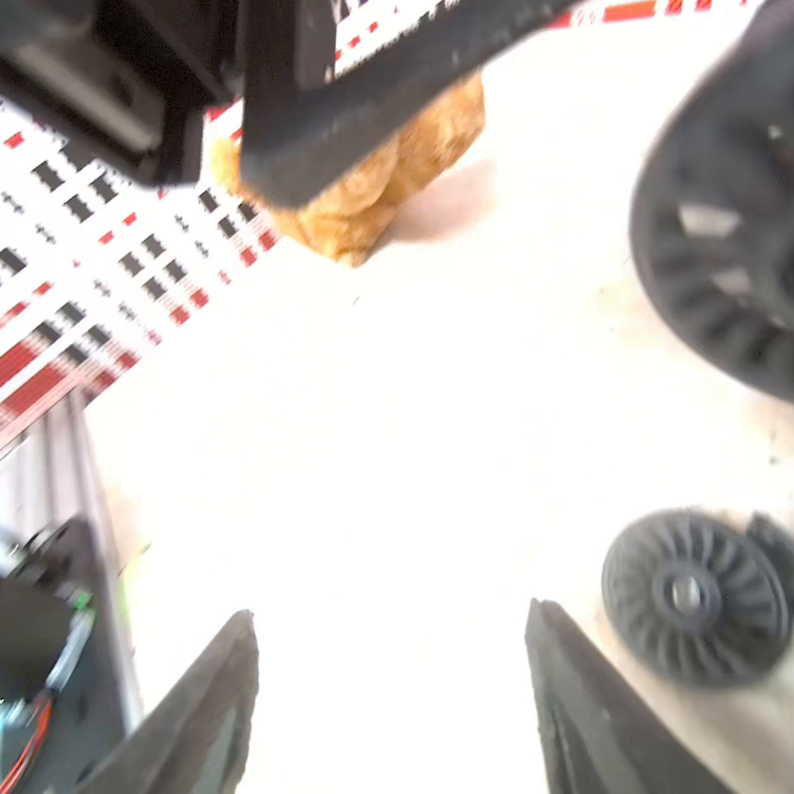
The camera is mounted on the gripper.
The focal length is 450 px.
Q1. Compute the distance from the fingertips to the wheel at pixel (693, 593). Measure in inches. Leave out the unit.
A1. 5.4

